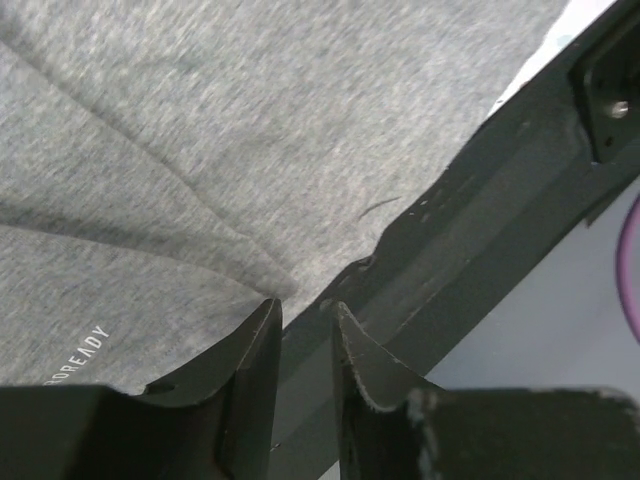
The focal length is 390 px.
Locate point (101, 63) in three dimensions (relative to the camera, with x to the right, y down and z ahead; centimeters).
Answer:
(-6.7, -5.3, 11.4)

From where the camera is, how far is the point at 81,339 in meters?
0.138

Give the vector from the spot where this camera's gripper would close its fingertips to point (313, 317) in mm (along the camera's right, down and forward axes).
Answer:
(2, 12, 42)

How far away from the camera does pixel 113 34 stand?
0.373 feet

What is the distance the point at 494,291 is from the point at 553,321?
89mm

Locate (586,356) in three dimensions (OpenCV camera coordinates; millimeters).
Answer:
(234, 102, 346)

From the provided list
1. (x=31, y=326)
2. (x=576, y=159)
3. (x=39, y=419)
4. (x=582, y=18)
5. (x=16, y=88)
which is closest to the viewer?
(x=39, y=419)

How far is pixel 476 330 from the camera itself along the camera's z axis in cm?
25.3

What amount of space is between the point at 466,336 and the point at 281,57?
0.655 ft

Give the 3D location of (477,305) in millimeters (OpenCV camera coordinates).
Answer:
(94, 39, 242)

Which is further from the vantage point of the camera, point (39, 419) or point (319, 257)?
point (319, 257)

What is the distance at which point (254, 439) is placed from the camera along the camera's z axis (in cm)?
9.4

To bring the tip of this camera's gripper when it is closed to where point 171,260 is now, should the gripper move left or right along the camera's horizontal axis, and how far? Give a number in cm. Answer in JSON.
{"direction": "left", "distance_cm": 4.9}

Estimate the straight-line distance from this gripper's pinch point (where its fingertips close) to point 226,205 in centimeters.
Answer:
4.9

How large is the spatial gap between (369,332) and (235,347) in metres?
0.125

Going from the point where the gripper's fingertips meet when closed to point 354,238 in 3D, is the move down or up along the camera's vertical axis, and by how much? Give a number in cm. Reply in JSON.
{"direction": "up", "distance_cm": 2.7}

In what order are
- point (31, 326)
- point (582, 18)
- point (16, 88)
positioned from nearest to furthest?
point (16, 88) < point (31, 326) < point (582, 18)

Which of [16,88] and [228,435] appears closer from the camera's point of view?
[228,435]

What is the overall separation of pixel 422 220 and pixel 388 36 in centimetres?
8.8

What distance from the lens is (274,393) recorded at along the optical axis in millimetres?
133

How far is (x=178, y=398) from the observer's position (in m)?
0.061

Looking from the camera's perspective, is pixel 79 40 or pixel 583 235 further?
pixel 583 235

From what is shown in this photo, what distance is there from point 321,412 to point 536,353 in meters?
0.191

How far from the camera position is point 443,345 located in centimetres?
24.1

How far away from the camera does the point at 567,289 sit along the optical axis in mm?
287

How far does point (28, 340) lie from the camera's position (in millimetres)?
130

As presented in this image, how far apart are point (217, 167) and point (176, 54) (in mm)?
39
